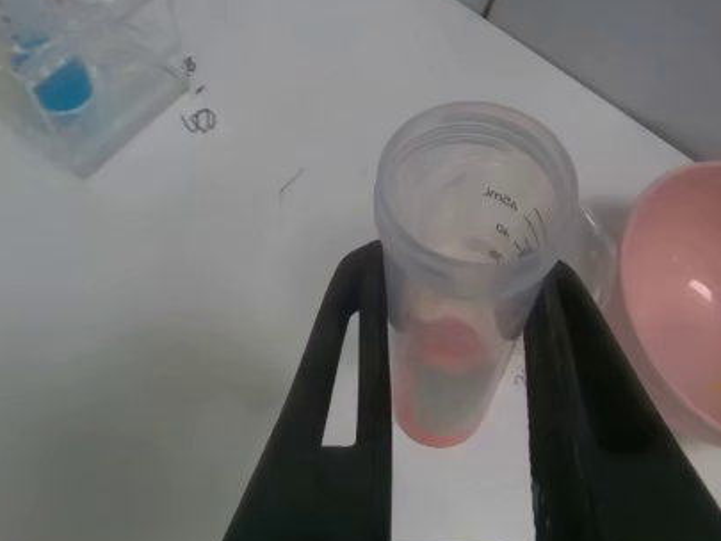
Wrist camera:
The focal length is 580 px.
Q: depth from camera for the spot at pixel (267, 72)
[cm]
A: roughly 35.9 cm
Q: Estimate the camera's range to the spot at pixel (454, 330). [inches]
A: roughly 4.4 in
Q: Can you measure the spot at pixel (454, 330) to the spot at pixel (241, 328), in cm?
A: roughly 19.9 cm
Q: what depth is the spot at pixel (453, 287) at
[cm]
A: roughly 10.0 cm
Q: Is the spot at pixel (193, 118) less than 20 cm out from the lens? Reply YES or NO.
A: NO
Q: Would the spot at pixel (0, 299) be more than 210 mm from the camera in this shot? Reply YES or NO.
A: YES
